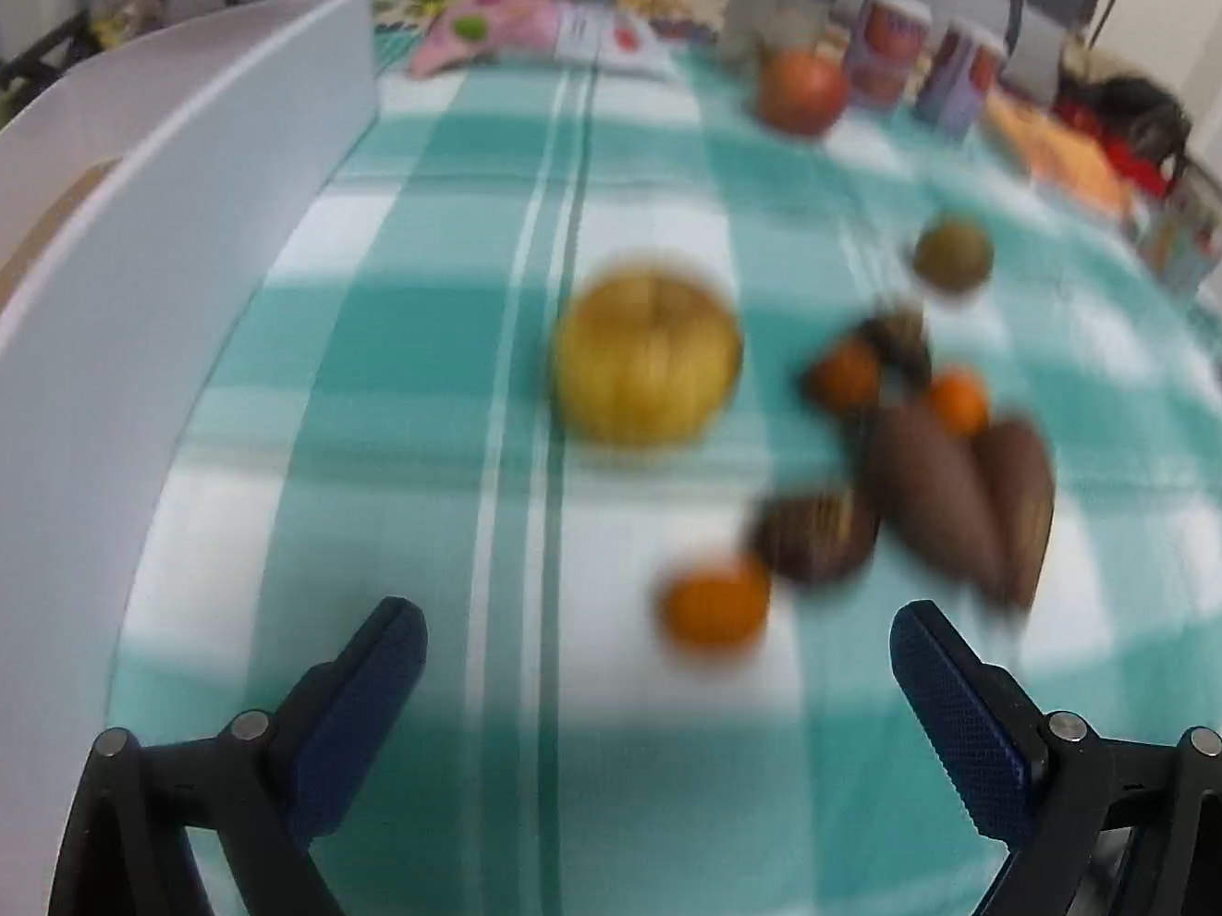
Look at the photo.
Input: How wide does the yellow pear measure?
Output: roughly 6.0 cm
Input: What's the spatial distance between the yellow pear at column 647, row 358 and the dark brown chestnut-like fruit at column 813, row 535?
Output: roughly 7.5 cm
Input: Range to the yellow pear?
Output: roughly 16.4 cm
